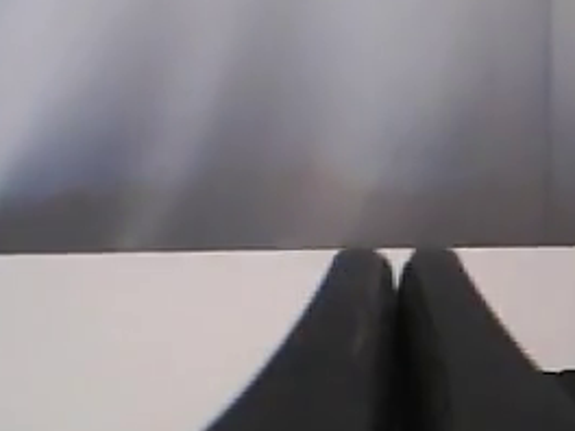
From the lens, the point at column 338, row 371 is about 9.0 cm away.
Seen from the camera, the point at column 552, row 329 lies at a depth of 70.3 cm.
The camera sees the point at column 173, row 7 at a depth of 88.5 cm.
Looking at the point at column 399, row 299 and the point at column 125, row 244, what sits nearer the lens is the point at column 399, row 299.
